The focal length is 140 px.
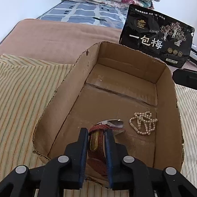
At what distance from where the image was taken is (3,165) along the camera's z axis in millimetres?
147

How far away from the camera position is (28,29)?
40.2 centimetres

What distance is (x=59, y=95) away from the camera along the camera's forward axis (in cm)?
18.1

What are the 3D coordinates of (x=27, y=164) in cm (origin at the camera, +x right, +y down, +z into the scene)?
(-9.8, 9.2, 15.9)

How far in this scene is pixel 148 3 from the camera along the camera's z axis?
2.939 feet

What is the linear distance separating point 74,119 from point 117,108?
7.9cm

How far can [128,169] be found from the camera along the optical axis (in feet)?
0.233

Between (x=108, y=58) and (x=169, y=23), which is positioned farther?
(x=169, y=23)

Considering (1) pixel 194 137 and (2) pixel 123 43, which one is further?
(2) pixel 123 43

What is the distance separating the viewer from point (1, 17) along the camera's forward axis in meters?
0.307

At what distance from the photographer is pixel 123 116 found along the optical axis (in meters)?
0.236

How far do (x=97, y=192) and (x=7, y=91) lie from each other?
234 millimetres

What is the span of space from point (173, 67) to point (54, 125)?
40.8 cm

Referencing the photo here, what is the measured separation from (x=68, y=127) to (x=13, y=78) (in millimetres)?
162

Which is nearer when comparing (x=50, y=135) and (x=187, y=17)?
(x=50, y=135)

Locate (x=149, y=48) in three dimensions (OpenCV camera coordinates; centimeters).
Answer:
(15.7, -15.2, 38.5)

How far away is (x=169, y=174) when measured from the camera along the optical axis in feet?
0.202
